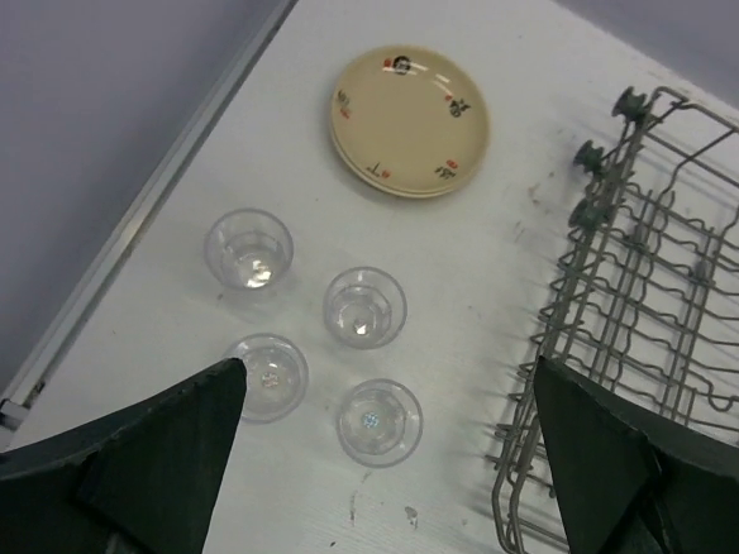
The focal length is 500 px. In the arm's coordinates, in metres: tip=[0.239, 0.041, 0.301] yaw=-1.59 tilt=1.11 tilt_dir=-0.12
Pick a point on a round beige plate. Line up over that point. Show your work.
Round beige plate: pixel (409, 113)
Going straight down, the gripper lands at: (331, 422)
Offset right in the image ≈ 0.058 m
Offset up in the image ≈ 0.287 m
Image right, in the arm's axes = (cos(yaw), sin(yaw)) = (cos(-1.59), sin(-1.59)) = (-0.019, -1.000)
Image up, in the arm's axes = (-sin(yaw), cos(yaw)) = (1.000, -0.019)
Move = offset right × image right + offset up × image up = 0.058 × (-0.019, -1.000) + 0.287 × (1.000, -0.019) = (0.286, -0.063) m
Goal = tip + move = (0.239, 0.041) + (0.286, -0.063) = (0.525, -0.022) m
Distance to move = √(0.286² + (-0.063)²) = 0.293 m
Already lined up (within 0.02 m)? 0.293 ≥ 0.02, so no
